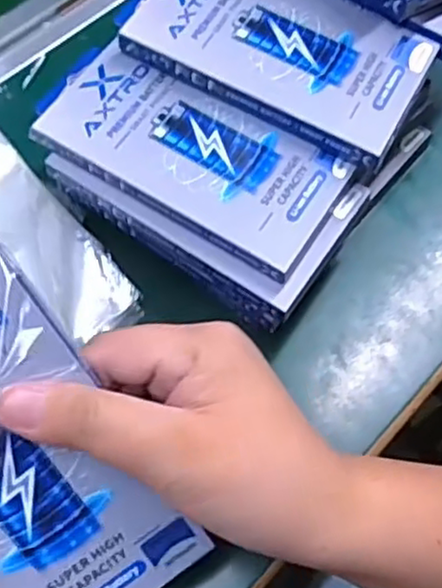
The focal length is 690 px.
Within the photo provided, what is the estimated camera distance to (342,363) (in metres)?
0.348

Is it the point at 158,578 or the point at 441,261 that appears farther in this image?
the point at 441,261

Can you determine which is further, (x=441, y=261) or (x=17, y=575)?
(x=441, y=261)

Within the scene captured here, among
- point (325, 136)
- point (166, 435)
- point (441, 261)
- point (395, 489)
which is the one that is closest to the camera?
point (166, 435)

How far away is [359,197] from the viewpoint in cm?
32.3

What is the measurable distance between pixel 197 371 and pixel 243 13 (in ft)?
0.610

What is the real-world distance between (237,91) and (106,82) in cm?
6.4

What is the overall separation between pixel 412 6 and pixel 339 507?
0.232m

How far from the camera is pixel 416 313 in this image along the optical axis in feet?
1.162

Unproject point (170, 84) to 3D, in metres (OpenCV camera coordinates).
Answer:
(-0.023, -0.099, 0.328)

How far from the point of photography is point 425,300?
35.7cm

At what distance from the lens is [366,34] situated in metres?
0.326

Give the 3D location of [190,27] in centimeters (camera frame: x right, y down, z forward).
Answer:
(-1.4, -12.5, 32.3)

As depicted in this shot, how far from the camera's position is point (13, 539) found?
0.238 metres

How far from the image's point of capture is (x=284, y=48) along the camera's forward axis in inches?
12.64

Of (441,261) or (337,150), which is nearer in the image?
(337,150)

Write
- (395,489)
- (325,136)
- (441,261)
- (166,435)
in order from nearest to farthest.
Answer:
(166,435)
(395,489)
(325,136)
(441,261)

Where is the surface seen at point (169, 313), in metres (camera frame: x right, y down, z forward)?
(-0.026, 0.010, 0.356)

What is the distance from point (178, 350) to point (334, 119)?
13.4 centimetres

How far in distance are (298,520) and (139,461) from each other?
59 mm

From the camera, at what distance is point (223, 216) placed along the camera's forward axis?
11.79 inches

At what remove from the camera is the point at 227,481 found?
0.750 ft

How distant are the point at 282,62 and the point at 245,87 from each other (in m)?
0.022
